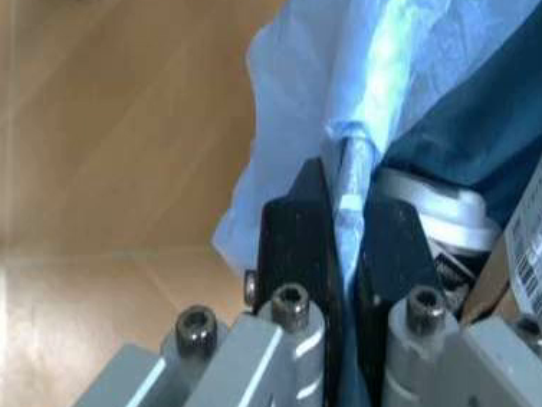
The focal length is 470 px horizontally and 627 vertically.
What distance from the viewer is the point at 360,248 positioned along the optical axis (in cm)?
9.8

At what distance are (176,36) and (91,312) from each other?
41.6 centimetres

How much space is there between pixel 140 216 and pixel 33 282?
0.185 metres

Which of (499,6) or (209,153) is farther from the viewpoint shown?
(209,153)

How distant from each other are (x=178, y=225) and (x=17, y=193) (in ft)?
0.880

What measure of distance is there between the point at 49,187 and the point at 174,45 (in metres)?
0.301

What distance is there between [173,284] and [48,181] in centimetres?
25.0

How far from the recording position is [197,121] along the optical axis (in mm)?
889

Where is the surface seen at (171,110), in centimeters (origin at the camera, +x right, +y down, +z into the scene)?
(-18.6, -13.2, 88.1)

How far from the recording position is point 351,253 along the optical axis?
9.5cm

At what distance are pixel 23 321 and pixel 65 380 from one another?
98 mm

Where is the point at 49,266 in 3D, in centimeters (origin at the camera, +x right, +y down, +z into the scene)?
(-36.8, 7.9, 78.7)

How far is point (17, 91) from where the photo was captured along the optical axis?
823 mm

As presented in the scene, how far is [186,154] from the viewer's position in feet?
2.861

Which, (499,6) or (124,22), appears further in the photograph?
(124,22)

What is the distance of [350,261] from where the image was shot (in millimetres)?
97

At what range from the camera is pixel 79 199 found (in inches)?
32.10

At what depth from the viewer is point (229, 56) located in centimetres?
92.8

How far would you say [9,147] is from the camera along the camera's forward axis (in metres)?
0.805

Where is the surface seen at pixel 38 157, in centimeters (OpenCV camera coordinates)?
(-40.1, -6.0, 81.2)
